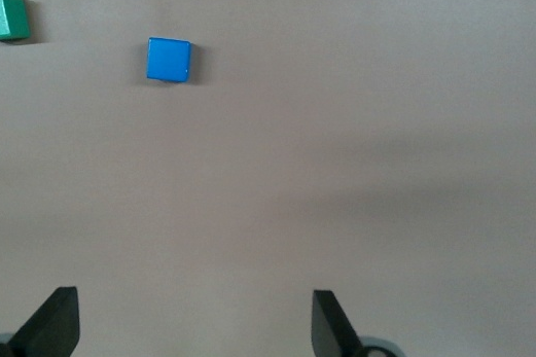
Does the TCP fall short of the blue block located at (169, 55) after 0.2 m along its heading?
yes
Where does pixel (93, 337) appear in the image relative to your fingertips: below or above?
below
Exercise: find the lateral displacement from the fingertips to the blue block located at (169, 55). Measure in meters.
left: 0.055 m
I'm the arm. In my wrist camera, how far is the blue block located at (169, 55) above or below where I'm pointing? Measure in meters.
up: 0.143 m
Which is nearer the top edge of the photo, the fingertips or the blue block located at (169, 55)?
the blue block located at (169, 55)
